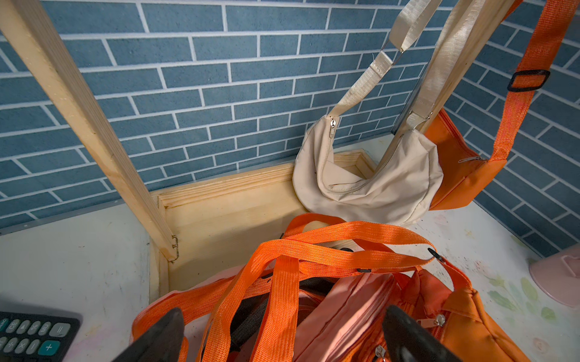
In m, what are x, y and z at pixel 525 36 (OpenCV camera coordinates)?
(0.570, -0.349, 0.483)

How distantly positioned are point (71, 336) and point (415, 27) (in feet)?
2.208

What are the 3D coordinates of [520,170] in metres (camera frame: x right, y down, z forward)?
(0.636, -0.059, 0.546)

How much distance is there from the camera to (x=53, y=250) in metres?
0.389

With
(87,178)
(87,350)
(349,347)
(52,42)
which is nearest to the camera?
(52,42)

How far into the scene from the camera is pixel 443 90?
35.3 cm

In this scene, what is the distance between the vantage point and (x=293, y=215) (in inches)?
19.01

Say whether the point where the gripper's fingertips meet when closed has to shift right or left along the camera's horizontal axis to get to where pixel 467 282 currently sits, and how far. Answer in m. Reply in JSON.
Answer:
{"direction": "right", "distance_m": 0.185}

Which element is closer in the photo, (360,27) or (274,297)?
(274,297)

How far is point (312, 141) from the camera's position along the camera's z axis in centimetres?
43.8

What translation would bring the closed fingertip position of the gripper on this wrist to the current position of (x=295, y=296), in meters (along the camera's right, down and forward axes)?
(0.014, 0.068, 0.155)

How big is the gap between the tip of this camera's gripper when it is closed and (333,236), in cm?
19.3

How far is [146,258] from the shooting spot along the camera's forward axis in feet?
1.308

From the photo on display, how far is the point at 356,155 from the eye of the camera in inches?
22.89

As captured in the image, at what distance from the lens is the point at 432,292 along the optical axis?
9.43 inches

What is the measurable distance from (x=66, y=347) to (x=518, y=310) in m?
0.820

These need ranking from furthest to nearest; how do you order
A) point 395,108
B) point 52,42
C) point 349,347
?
point 395,108 → point 349,347 → point 52,42

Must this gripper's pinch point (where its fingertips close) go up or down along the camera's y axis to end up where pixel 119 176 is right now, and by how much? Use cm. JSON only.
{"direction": "up", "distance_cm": 7.0}

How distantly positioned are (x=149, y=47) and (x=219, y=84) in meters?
0.120

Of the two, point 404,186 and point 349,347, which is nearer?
point 349,347

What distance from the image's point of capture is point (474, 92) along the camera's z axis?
23.24 inches

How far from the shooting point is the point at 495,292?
0.435 m

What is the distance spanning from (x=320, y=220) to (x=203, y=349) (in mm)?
250

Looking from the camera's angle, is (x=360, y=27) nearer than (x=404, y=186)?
No

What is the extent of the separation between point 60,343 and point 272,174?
448 mm

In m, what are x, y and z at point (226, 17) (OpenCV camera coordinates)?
(-0.097, -0.279, 0.343)

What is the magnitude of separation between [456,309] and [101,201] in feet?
2.189
